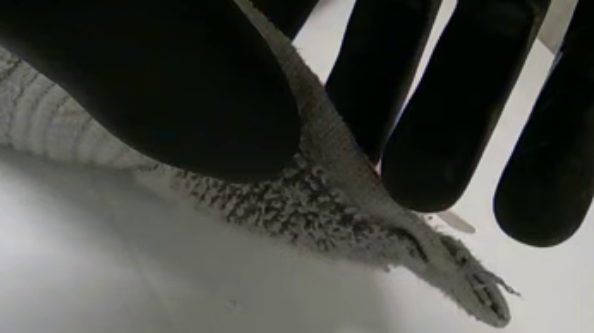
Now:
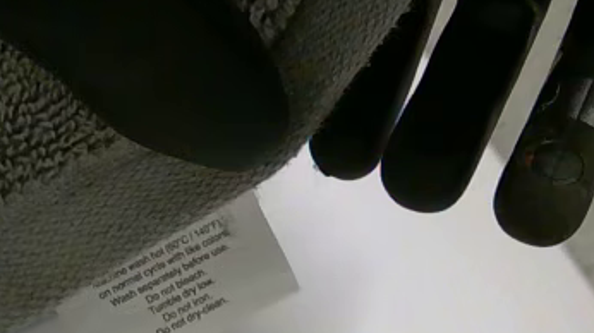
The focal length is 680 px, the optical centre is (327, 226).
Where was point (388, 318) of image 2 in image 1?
out of view
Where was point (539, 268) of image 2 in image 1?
out of view
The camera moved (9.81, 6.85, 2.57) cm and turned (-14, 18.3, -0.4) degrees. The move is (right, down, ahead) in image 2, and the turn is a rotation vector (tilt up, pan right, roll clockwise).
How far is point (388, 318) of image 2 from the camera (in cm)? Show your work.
Match in image 1: out of view, so can't triangulate
Depth ≈ 30.7 cm
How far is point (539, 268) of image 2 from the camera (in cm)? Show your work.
Match in image 1: out of view, so can't triangulate
Depth ≈ 51.8 cm
